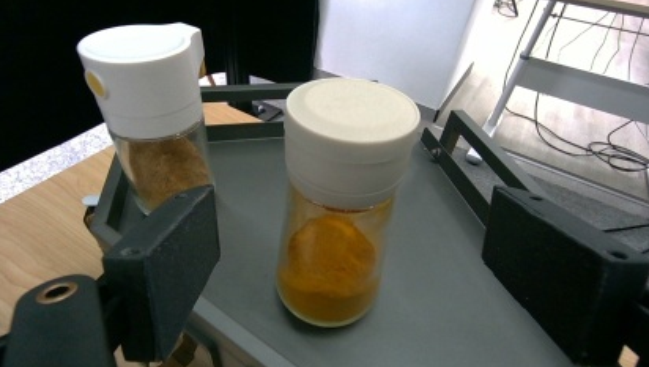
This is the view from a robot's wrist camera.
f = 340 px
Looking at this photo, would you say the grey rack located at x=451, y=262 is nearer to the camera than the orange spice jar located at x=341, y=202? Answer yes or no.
no

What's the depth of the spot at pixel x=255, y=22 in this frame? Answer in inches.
56 inches

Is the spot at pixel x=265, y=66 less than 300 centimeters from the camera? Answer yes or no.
yes

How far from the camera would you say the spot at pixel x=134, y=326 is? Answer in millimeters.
66 millimeters

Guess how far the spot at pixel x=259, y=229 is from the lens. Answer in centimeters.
26 centimeters

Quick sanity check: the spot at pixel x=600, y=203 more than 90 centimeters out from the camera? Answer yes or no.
yes

